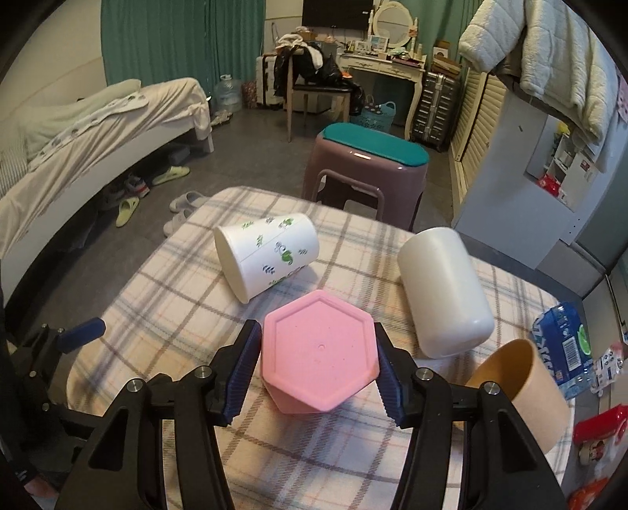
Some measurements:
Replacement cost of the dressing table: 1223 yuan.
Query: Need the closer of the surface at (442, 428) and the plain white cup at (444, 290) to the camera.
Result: surface at (442, 428)
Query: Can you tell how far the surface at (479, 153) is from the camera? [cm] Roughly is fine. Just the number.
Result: 110
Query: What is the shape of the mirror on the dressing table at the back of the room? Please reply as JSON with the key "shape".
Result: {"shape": "oval"}
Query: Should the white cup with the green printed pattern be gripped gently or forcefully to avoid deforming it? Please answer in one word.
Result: Gently
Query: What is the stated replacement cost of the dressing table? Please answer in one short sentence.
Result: The stated replacement cost is 1223 yuan.
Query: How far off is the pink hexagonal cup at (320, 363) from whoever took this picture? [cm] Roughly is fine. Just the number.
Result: 9
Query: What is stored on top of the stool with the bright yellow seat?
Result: The stool's top is teal, not yellow.
